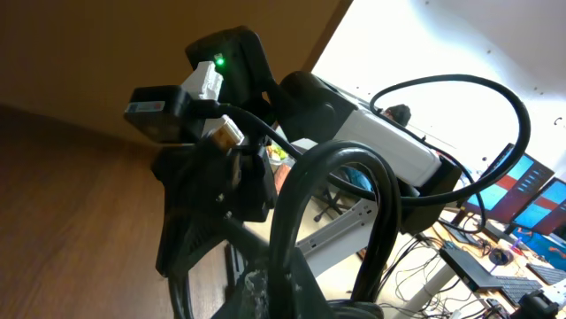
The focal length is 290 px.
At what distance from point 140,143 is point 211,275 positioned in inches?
19.35

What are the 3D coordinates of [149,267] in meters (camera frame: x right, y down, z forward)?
(-0.261, 0.208, 0.556)

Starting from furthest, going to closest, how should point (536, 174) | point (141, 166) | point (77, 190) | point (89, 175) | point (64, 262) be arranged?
point (536, 174) > point (141, 166) > point (89, 175) > point (77, 190) > point (64, 262)

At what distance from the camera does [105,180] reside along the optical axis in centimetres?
69.0

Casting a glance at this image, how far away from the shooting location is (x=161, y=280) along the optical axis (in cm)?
54.4

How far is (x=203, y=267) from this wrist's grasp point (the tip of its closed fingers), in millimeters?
582

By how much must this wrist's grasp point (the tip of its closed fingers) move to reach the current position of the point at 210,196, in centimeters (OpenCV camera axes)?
(-5.6, -0.6, 12.6)

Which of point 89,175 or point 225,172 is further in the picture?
point 89,175

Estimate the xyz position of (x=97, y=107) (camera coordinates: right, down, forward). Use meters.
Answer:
(-0.523, -0.147, 0.801)

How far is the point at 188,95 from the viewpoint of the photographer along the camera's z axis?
0.203 m

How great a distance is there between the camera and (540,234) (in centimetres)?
205.7

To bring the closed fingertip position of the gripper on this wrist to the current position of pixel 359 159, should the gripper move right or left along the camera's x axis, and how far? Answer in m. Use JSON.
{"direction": "right", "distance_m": 0.029}

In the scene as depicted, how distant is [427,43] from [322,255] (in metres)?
3.512

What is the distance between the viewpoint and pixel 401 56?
3270mm

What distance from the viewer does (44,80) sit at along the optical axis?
0.737 m

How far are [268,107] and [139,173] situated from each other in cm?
60.1

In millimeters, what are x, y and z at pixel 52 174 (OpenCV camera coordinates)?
(-513, 31, 631)

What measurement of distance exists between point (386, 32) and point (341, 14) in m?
2.666

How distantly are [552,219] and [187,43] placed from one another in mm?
2574

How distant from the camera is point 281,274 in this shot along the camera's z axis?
77mm

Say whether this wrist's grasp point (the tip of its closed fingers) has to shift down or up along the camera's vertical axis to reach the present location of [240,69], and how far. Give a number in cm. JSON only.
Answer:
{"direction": "up", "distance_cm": 11.8}

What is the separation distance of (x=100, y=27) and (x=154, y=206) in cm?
46.2

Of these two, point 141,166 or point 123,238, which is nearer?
point 123,238

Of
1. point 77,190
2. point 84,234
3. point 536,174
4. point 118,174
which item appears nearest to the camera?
point 84,234

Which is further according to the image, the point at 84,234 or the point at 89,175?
the point at 89,175

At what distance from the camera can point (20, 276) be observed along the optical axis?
1.454 ft

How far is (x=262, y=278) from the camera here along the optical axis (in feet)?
0.231
